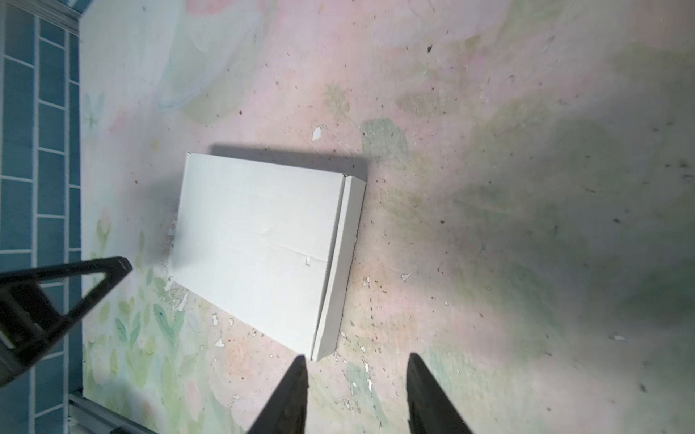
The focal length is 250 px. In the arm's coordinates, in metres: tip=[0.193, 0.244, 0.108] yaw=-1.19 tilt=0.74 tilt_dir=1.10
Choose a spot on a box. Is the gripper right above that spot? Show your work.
Box: pixel (269, 220)
Spot straight below the gripper: (417, 311)
Error right in the picture ≈ -0.112 m
Error up in the picture ≈ 0.062 m
Picture right, in the arm's axes = (cos(yaw), sin(yaw)) = (cos(-1.19), sin(-1.19)) = (0.372, -0.928)
Picture up, in the arm's axes = (-sin(yaw), cos(yaw)) = (0.928, 0.372)
Move = error right × picture right + error up × picture up = -0.112 × (0.372, -0.928) + 0.062 × (0.928, 0.372) = (0.016, 0.127) m
Target = tip + move = (0.193, 0.244) + (0.016, 0.127) = (0.209, 0.371) m
Distance to move = √(0.016² + 0.127²) = 0.128 m
Lined up (within 0.02 m)? 0.128 ≥ 0.02, so no
